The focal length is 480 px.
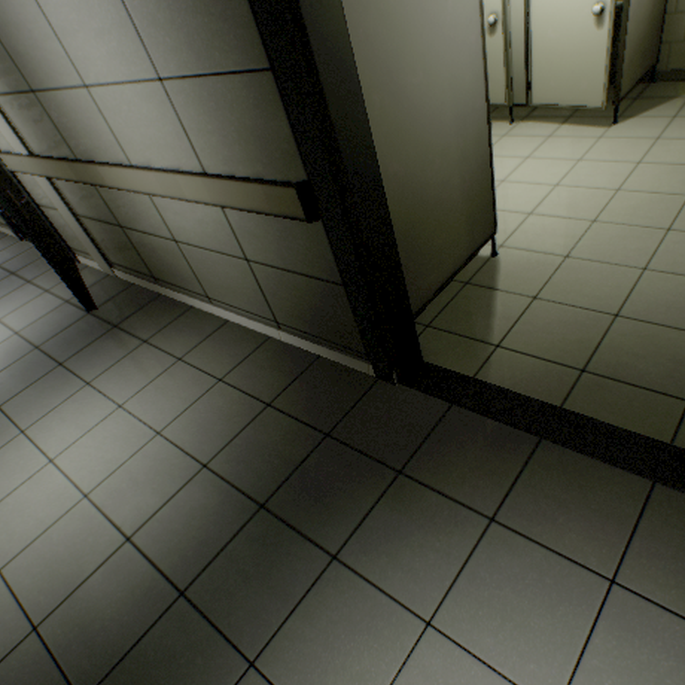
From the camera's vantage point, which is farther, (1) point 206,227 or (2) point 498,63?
(2) point 498,63

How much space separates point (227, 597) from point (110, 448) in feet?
4.62

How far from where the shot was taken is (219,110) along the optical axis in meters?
2.28

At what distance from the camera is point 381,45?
214cm

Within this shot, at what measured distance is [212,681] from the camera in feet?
5.93

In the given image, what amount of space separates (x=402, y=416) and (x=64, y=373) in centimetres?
278

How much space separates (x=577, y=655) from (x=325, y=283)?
1.98 metres

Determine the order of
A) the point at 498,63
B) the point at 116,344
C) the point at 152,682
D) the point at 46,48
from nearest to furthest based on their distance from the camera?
the point at 152,682, the point at 46,48, the point at 116,344, the point at 498,63

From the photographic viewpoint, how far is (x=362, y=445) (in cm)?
247

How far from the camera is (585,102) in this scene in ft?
15.0

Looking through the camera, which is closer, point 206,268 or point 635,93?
point 206,268

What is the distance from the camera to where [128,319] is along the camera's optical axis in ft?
13.9

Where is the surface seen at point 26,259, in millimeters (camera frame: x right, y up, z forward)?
(-3682, 937, 6072)

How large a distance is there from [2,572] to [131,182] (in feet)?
7.71

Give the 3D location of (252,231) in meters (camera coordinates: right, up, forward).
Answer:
(-0.48, 0.60, 2.76)

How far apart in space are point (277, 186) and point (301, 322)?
100 centimetres

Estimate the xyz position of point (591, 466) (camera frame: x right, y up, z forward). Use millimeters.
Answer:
(1119, -559, 2001)

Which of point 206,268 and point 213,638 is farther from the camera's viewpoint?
point 206,268

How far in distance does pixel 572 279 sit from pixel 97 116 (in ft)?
10.1

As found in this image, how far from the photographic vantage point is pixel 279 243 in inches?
104

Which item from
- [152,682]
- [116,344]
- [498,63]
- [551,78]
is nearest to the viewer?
[152,682]

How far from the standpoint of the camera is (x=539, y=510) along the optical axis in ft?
6.31

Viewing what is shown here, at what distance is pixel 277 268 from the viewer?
112 inches
